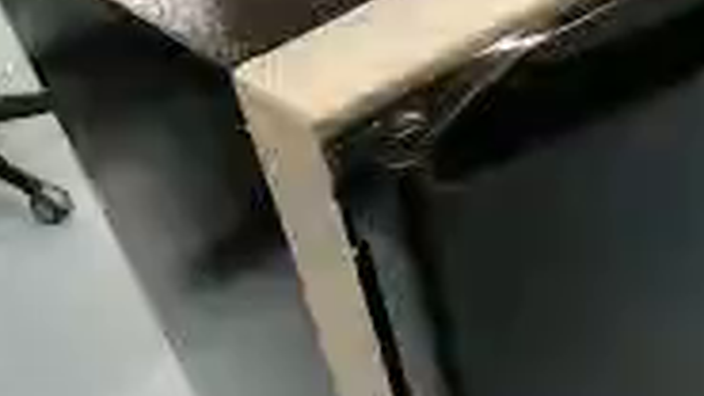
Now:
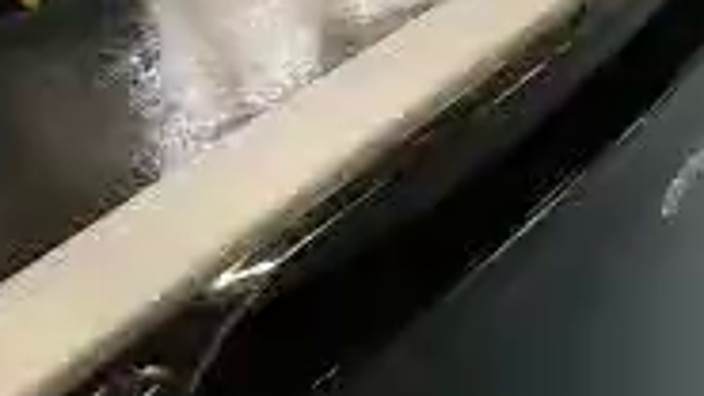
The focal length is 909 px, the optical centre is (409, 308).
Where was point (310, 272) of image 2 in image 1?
[553, 57]
